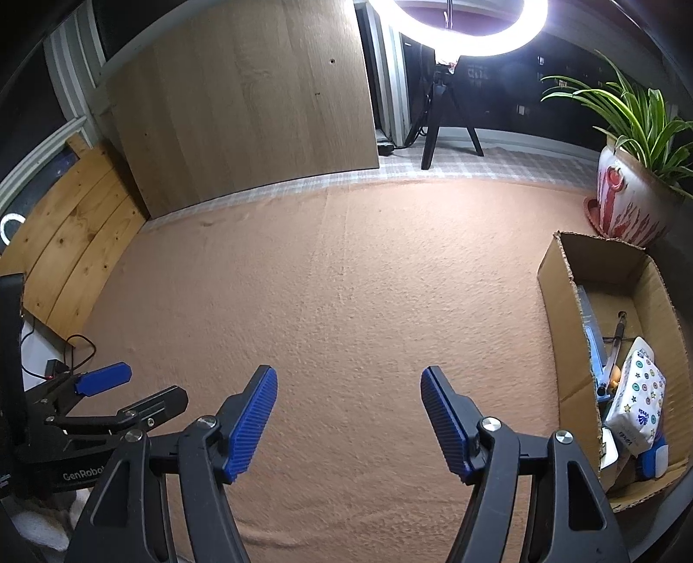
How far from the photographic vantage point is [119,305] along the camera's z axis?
33.7 cm

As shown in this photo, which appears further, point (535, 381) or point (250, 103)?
point (250, 103)

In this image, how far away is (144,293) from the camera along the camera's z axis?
1.100ft

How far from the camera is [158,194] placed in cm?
47.9

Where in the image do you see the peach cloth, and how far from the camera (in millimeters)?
[347, 282], 272 millimeters

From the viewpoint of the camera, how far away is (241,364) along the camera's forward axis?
233mm

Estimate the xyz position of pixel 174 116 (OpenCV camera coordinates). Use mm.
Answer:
(-348, -367, 355)

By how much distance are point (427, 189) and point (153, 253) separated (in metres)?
0.495

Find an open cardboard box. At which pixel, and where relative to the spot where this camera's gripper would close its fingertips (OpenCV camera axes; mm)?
(563,312), offset (181, -25, 42)

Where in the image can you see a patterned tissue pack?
[637, 403]

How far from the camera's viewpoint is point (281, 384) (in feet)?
0.706

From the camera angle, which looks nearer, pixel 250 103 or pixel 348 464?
pixel 348 464

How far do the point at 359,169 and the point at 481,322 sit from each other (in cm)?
34.3

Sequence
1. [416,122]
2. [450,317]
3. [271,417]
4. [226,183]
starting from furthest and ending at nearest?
[226,183]
[416,122]
[450,317]
[271,417]

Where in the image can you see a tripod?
(434, 117)

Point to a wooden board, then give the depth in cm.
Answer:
(243, 108), 35.9 cm

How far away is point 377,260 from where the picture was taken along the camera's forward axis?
28.3 cm

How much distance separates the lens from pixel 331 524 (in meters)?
0.139

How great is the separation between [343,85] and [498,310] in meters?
0.398

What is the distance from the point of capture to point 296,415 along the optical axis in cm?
19.6

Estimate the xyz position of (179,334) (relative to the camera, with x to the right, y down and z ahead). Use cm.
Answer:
(-19.8, 4.2, 26.9)

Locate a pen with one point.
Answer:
[617,342]

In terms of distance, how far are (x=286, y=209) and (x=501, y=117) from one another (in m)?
0.513
